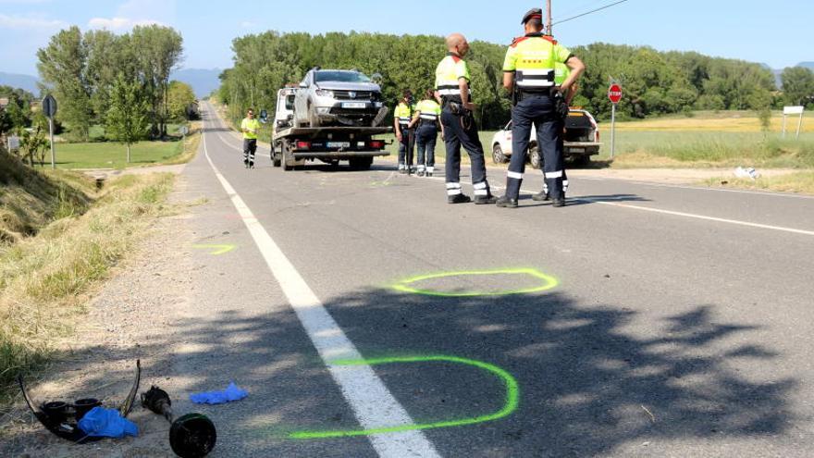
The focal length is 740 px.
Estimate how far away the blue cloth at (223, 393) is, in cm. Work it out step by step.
Edge pixels: (191, 401), (245, 389)
Physical size ≈ 22.7 cm
Size in the image = √((245 - 191)² + (401 - 389)²) = 55 px
Depth = focal length × physical size / size in the image = 740 × 22.7 / 55 = 305.4 cm
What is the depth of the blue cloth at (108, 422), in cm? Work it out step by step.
Edge pixels: (77, 424), (138, 428)
Physical size ≈ 22.4 cm
Size in the image = √((138 - 77)² + (428 - 424)²) = 61 px
Depth = focal length × physical size / size in the image = 740 × 22.4 / 61 = 271.7 cm
